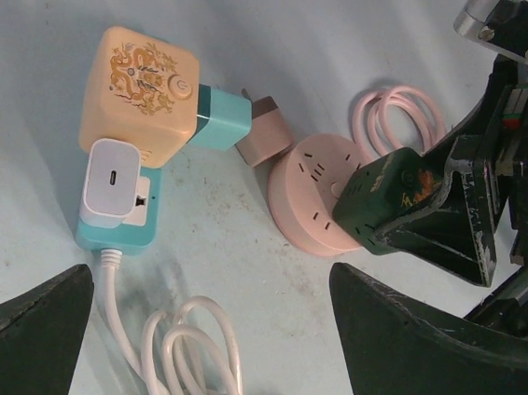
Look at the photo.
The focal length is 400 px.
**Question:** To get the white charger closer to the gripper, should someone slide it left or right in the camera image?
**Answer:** right

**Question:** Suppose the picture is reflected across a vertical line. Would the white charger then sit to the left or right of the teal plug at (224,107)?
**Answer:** right

